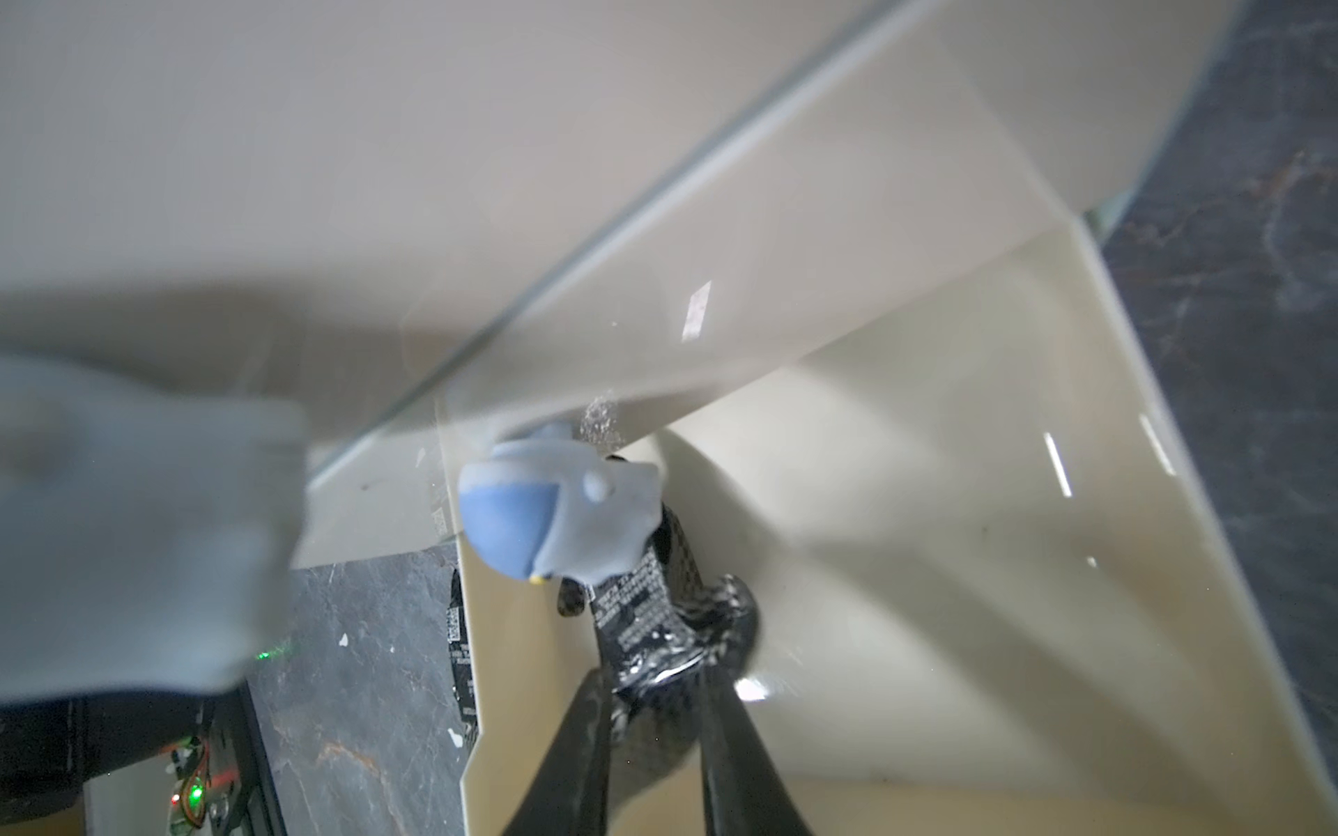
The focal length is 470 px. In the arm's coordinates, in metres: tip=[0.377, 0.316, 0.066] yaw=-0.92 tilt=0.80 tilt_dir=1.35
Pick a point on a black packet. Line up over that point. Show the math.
Black packet: pixel (643, 616)
Spot straight below the gripper: (748, 623)
Error right in the image ≈ -0.028 m
Error up in the image ≈ 0.000 m
Image right, in the arm's axes = (cos(yaw), sin(yaw)) = (cos(-0.92), sin(-0.92)) = (0.606, -0.796)
Image up, in the arm's axes = (-sin(yaw), cos(yaw)) = (0.796, 0.606)
Move = error right · image right + error up · image up = -0.028 · (0.606, -0.796) + 0.000 · (0.796, 0.606) = (-0.017, 0.022) m
Goal = tip + move = (0.377, 0.316) + (-0.017, 0.022) = (0.360, 0.338) m
Distance to move = √((-0.017)² + 0.022²) = 0.028 m
Lined up before moving (within 0.02 m)? 0.028 ≥ 0.02, so no
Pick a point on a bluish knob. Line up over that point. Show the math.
Bluish knob: pixel (543, 513)
Spot straight below the gripper: (748, 623)
Error right in the image ≈ 0.004 m
Error up in the image ≈ 0.033 m
Image right, in the arm's axes = (cos(yaw), sin(yaw)) = (cos(-0.92), sin(-0.92)) = (0.606, -0.796)
Image up, in the arm's axes = (-sin(yaw), cos(yaw)) = (0.796, 0.606)
Move = error right · image right + error up · image up = 0.004 · (0.606, -0.796) + 0.033 · (0.796, 0.606) = (0.029, 0.017) m
Goal = tip + move = (0.377, 0.316) + (0.029, 0.017) = (0.406, 0.333) m
Distance to move = √(0.029² + 0.017²) = 0.034 m
Lined up before moving (within 0.02 m)? 0.034 ≥ 0.02, so no
